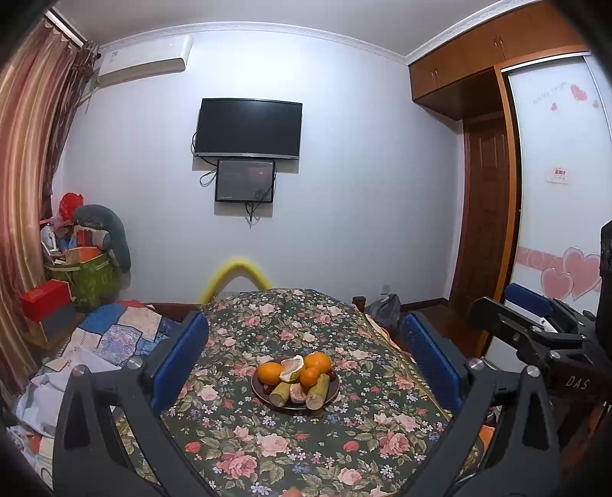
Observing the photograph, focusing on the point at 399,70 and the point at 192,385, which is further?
the point at 399,70

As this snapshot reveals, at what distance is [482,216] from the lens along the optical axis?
1776mm

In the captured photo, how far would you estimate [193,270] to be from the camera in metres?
1.576

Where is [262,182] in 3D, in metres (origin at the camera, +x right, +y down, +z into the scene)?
(-0.294, -0.435, 1.519)

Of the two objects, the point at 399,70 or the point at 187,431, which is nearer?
the point at 187,431

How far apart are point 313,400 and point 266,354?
0.846 feet

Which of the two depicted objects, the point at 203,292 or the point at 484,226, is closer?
the point at 203,292

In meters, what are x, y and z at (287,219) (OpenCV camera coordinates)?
(-0.140, -0.201, 1.693)

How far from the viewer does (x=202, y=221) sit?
5.050 feet

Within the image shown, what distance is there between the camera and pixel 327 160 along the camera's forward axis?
5.524 feet

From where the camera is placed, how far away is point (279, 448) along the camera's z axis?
0.921ft

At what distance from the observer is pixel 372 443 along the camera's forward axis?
0.952 feet

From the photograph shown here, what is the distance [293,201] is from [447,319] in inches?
72.76

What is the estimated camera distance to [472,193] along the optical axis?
1.886 meters

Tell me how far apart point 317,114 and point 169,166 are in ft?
3.798

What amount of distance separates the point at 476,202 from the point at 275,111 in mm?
1989

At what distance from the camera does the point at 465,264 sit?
198.9cm

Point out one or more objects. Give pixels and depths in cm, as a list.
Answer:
- flowered tablecloth [275, 443]: 29.2 cm
- dark round plate [332, 395]: 41.4 cm
- smaller orange [310, 376]: 41.2 cm
